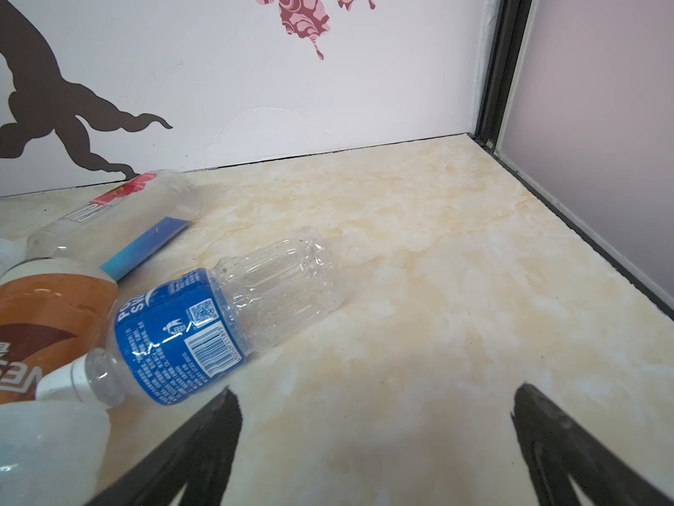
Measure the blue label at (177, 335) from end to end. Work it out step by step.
Actual span ≈ 5.8 cm
Edge pixels: (154, 289), (203, 387)
Span in the image = sqrt((203 - 154)^2 + (387 - 289)^2) = 110 px
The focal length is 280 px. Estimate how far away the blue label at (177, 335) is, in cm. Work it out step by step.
Depth = focal length * actual span / span in the image = 280 * 5.8 / 110 = 14.8 cm
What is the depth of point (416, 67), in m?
0.431
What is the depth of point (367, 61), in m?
0.414
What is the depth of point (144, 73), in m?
0.367
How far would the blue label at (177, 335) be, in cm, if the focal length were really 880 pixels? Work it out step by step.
Depth = focal length * actual span / span in the image = 880 * 5.8 / 110 = 46.4 cm
